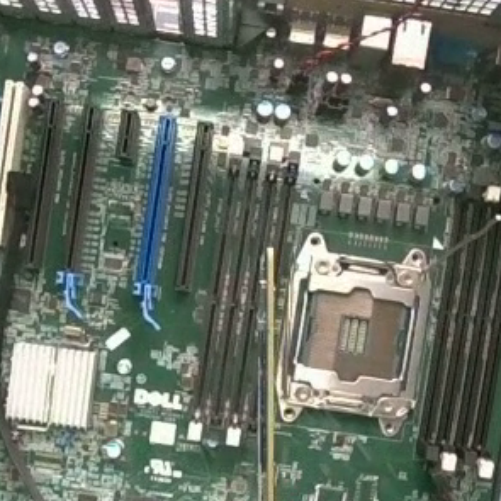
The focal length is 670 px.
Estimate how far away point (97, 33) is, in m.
0.359
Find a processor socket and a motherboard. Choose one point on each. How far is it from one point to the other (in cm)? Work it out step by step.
Processor socket: at (355, 321), depth ≈ 36.3 cm
Motherboard: at (179, 160), depth ≈ 36.1 cm
Offset in the image plane ≈ 12.9 cm
Depth offset = 36.3 − 36.1 = 0.2 cm
Distance = √(offset in the image plane² + depth offset²) = √(12.9² + 0.2²) = 12.9 cm
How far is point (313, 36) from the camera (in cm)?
34.5
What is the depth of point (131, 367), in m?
0.366
